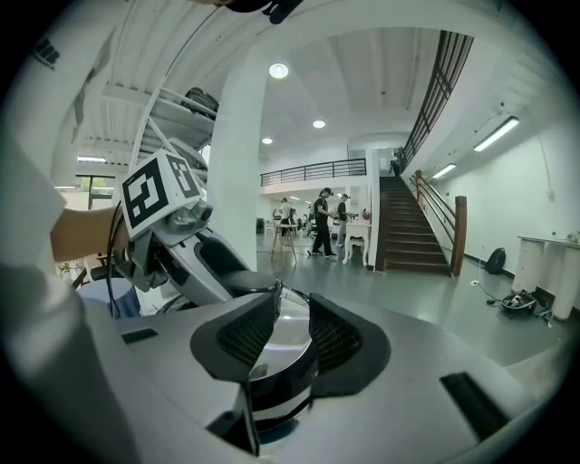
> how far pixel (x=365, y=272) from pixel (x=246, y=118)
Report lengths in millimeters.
2485
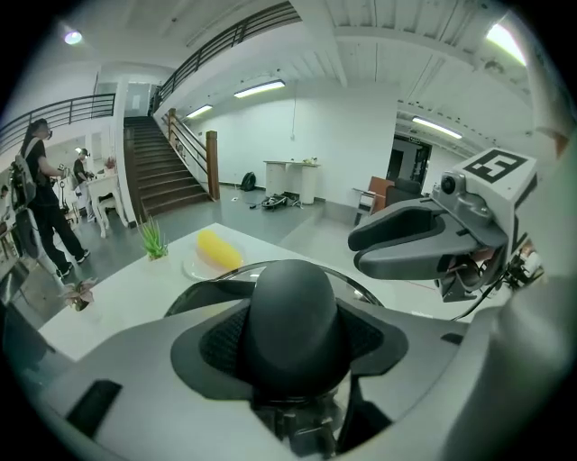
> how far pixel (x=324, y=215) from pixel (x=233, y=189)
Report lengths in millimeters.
2335
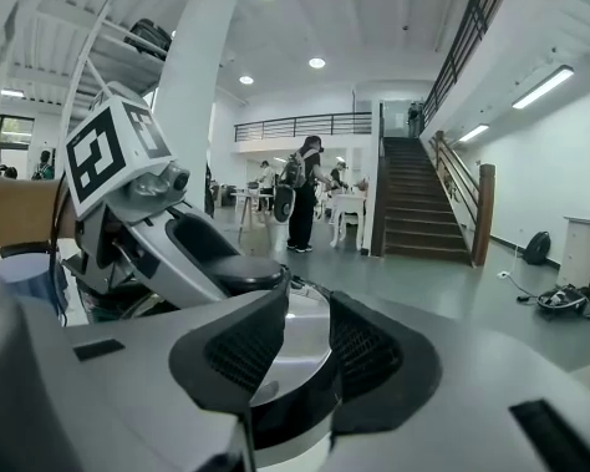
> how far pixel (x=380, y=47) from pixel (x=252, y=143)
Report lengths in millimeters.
6060
